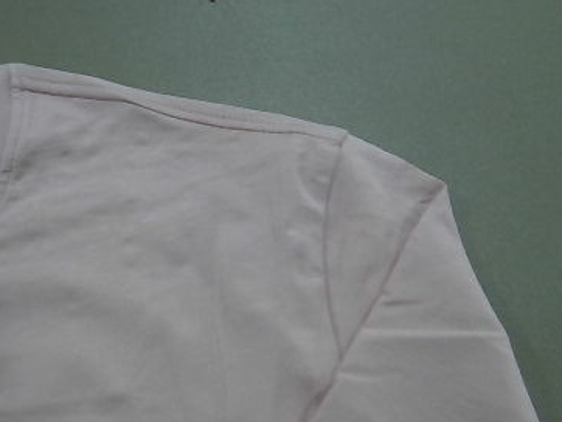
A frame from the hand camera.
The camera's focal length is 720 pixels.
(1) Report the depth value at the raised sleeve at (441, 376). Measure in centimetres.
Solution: 23.4 centimetres
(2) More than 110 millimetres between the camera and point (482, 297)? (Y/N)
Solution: Y
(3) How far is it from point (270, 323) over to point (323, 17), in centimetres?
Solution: 14.4 centimetres
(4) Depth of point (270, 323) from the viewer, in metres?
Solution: 0.237 metres
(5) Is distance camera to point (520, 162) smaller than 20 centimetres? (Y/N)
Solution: N
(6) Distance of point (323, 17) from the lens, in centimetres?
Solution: 31.4 centimetres
